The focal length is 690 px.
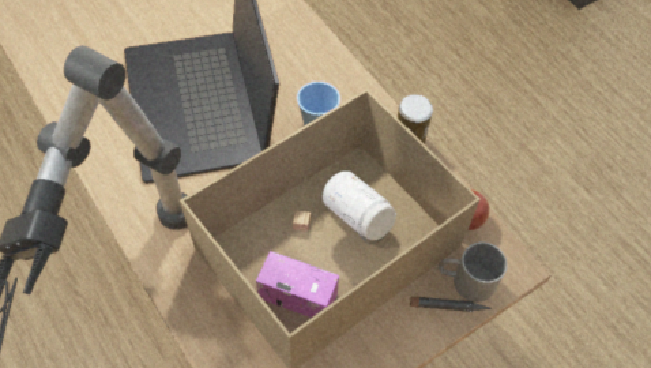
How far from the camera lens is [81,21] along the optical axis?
5.202 feet

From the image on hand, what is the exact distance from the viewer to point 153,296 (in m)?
1.224

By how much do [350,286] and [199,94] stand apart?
1.752ft

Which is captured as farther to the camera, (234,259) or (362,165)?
(362,165)

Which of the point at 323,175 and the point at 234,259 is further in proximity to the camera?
the point at 323,175

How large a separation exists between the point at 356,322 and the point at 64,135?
1.833 ft

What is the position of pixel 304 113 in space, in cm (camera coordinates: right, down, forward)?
(-4.1, -13.8, 137.3)

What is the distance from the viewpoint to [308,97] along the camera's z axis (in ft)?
4.653

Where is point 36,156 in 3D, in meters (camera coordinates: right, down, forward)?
(-0.911, -0.086, 2.214)

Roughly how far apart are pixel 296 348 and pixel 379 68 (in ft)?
5.104

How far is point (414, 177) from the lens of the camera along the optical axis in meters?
1.293

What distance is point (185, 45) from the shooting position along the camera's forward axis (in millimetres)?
1538

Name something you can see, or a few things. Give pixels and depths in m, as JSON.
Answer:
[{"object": "cup", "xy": [316, 100], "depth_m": 1.432}, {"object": "marker", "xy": [446, 304], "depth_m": 1.207}, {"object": "jar", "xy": [358, 206], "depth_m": 1.157}, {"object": "laptop", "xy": [210, 89], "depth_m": 1.470}]

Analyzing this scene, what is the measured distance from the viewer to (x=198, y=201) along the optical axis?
1.164 meters

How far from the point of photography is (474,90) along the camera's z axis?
2411 mm

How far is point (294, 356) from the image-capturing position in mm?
1094

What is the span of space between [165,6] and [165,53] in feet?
0.525
